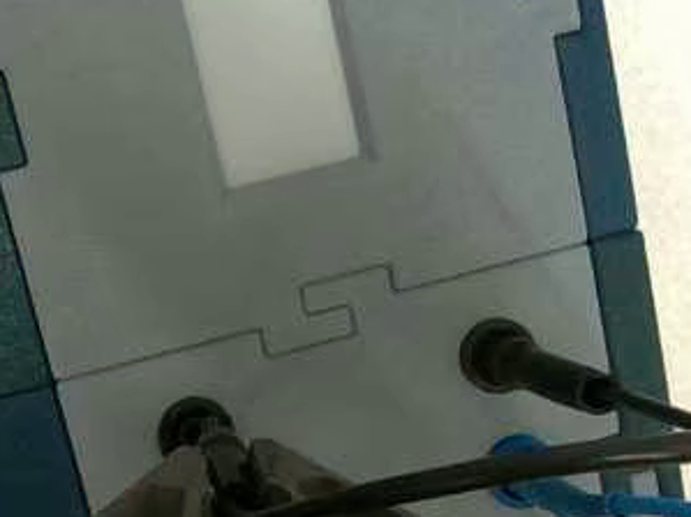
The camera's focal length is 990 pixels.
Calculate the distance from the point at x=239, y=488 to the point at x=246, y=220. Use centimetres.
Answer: about 5 centimetres
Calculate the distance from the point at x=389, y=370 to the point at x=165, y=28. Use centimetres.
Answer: about 7 centimetres
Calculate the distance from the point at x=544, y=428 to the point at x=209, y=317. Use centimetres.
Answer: about 7 centimetres
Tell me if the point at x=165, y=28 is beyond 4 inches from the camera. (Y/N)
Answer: Y
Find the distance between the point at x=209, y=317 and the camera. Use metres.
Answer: about 0.17 metres
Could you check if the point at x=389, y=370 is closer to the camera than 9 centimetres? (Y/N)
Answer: N
